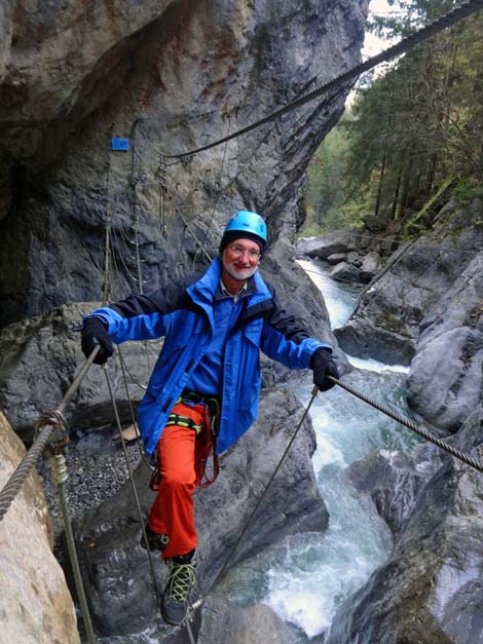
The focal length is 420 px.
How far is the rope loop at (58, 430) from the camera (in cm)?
141.7
